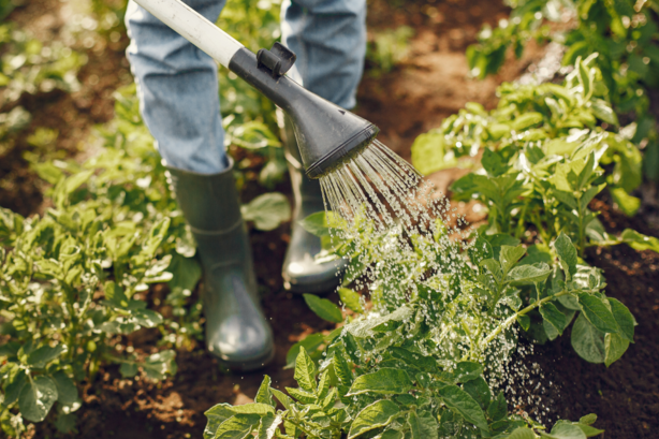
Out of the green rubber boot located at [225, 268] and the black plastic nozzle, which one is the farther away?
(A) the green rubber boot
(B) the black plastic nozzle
A
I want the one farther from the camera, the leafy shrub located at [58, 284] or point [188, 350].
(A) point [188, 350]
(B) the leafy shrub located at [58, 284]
A
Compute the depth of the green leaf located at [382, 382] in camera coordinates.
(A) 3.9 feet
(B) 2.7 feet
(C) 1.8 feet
B
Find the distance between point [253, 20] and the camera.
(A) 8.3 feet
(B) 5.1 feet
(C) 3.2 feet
B
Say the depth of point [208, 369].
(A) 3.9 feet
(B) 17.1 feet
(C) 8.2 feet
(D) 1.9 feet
A
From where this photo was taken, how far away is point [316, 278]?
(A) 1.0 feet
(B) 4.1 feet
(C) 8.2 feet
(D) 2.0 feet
B
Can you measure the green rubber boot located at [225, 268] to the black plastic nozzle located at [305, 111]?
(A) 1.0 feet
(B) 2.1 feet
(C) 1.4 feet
C
